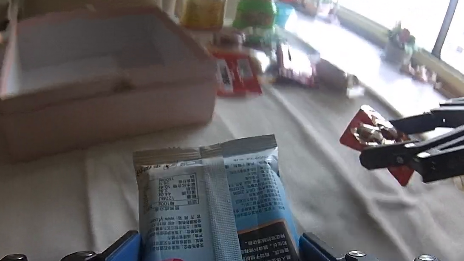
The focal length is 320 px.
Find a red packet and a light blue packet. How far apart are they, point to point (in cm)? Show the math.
Red packet: at (379, 132), depth ≈ 25.2 cm
Light blue packet: at (216, 220), depth ≈ 13.2 cm
Difference across the image ≈ 14.9 cm
Depth difference = 25.2 − 13.2 = 12.0 cm
Distance = √(difference across the image² + depth difference²) = √(14.9² + 12.0²) = 19.1 cm
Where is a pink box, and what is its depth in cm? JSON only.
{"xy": [93, 95], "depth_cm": 24.1}
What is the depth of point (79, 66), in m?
0.373
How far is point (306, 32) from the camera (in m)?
2.574
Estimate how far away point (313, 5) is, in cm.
307.4
